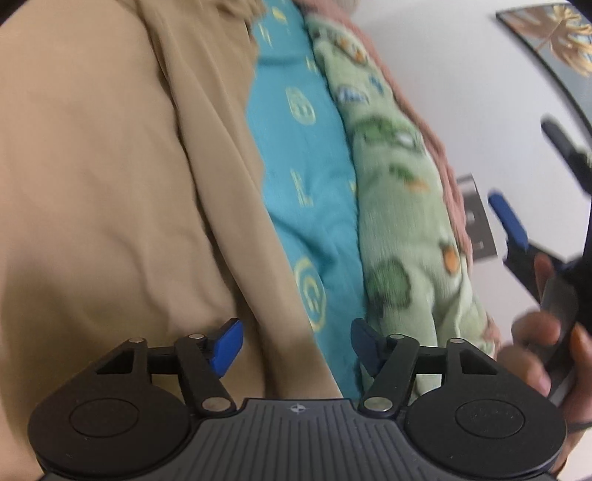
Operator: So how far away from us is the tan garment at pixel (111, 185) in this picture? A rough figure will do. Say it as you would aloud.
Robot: Thirteen centimetres
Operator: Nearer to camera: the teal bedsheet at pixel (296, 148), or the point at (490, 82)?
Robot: The teal bedsheet at pixel (296, 148)
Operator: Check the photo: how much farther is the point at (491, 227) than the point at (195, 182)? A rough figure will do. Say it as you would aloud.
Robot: Fifty-two centimetres
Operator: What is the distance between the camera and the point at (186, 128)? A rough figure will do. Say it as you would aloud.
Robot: Seventeen centimetres
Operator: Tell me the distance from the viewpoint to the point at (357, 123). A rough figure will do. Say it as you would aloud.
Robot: Fifty-seven centimetres
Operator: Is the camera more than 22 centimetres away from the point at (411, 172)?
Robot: Yes
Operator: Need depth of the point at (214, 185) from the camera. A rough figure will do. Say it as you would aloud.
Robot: Seventeen centimetres
